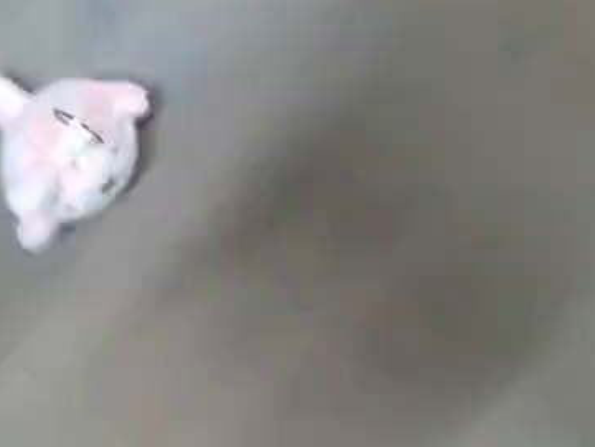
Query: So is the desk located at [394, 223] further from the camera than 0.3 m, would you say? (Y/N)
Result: Y
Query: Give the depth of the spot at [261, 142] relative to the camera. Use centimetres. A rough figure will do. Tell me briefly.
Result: The spot at [261, 142] is at a depth of 41 cm.
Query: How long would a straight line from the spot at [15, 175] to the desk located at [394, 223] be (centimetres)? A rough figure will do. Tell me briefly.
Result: Straight-line distance, the spot at [15, 175] to the desk located at [394, 223]: 24 cm.
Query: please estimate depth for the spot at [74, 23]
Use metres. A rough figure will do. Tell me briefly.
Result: The spot at [74, 23] lies at roughly 0.38 m from the camera.
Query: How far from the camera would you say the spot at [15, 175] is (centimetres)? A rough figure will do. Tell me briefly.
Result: Along the camera's viewing axis, the spot at [15, 175] is 33 cm out.
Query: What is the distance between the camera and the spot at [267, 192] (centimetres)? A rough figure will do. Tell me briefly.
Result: The camera sees the spot at [267, 192] at a depth of 42 cm.
